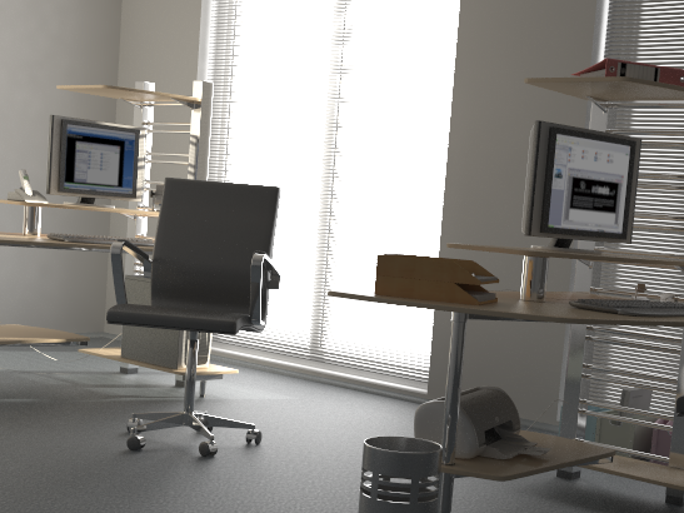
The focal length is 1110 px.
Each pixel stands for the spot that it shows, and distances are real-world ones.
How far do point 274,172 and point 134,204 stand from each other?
3.53 ft

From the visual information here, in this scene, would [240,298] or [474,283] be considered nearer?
[474,283]

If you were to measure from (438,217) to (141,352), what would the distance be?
65.8 inches

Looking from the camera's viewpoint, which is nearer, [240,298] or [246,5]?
[240,298]

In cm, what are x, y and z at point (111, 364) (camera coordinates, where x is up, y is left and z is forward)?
(-62, 130, 641)

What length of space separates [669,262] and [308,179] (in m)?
3.12

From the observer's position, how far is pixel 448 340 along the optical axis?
5707 mm

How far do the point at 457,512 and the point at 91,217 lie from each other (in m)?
4.55

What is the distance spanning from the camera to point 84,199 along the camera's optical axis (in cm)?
568

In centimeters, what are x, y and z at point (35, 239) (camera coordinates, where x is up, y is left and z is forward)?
(7, 134, 501)

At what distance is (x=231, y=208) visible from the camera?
15.3 ft

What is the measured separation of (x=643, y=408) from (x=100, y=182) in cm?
285

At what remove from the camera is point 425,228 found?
19.9ft

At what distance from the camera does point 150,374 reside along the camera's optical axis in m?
6.14

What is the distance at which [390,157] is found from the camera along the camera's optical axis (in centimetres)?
610

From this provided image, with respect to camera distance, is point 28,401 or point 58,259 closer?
point 28,401

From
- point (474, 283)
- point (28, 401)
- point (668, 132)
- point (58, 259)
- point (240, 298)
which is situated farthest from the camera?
point (58, 259)

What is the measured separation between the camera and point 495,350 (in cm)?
550

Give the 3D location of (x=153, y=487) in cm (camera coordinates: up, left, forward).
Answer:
(-77, 63, 371)

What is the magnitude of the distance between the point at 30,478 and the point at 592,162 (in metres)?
2.15

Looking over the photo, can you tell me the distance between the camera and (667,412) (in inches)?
194

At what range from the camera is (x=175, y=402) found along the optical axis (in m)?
5.34

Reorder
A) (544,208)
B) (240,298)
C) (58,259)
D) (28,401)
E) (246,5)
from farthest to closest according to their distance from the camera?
(58,259) → (246,5) → (28,401) → (240,298) → (544,208)
